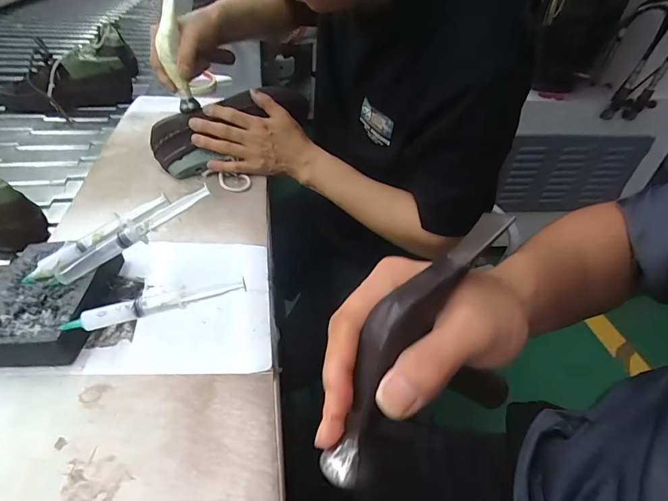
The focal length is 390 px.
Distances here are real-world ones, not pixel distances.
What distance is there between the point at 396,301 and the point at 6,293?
35.0 centimetres

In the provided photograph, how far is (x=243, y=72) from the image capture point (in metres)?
1.149

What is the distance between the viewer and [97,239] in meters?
0.365

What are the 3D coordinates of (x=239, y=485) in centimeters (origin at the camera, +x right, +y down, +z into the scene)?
(-6.6, 16.5, 27.4)

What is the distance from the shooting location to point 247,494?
0.270m

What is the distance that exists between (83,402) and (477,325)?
1.000ft

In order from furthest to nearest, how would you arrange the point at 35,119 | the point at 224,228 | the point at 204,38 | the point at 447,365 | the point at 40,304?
the point at 35,119
the point at 204,38
the point at 224,228
the point at 40,304
the point at 447,365

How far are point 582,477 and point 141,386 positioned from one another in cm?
37.0

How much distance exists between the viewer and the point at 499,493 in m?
0.372

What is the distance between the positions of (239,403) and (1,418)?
177mm

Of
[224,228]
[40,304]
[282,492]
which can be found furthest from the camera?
[224,228]

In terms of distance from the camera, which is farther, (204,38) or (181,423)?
(204,38)

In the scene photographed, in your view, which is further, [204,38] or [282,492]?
[204,38]

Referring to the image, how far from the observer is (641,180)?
4.664 feet

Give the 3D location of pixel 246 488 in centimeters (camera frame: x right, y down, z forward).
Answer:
(-6.2, 16.7, 27.3)

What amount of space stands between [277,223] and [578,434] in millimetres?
576

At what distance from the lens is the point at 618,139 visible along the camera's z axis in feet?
4.333

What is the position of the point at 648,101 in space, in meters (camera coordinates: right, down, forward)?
(0.989, -0.469, 1.223)

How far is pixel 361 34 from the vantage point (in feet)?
1.769

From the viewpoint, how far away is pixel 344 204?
0.593 metres

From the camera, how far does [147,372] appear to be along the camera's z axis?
13.08 inches

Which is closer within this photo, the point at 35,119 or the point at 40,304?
the point at 40,304

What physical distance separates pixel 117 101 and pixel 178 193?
1.732 feet
